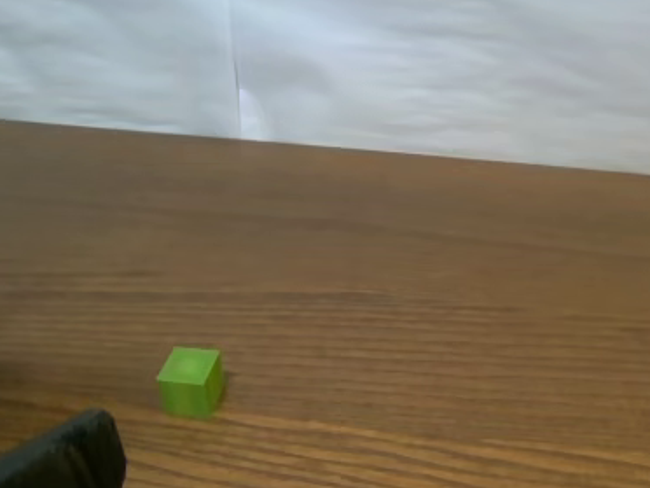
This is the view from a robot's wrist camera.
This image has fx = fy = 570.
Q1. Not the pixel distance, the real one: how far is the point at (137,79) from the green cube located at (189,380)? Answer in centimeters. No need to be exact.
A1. The direct distance between the point at (137,79) and the green cube located at (189,380) works out to 44 centimetres.

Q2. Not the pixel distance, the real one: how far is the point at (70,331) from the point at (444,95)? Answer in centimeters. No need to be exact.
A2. The direct distance between the point at (70,331) and the point at (444,95) works out to 41 centimetres.

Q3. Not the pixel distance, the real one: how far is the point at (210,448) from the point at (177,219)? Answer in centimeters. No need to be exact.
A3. The direct distance between the point at (210,448) and the point at (177,219) works out to 25 centimetres.

